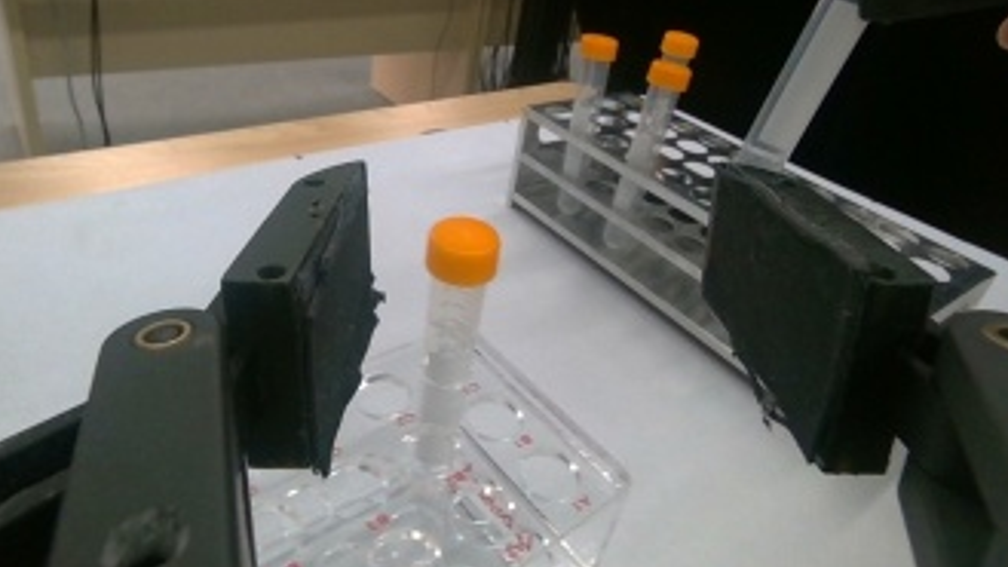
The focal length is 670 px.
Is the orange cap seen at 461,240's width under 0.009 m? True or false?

false

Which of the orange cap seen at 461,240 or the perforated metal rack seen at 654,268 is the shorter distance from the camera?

orange cap

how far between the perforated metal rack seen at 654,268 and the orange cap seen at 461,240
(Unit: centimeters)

22.0

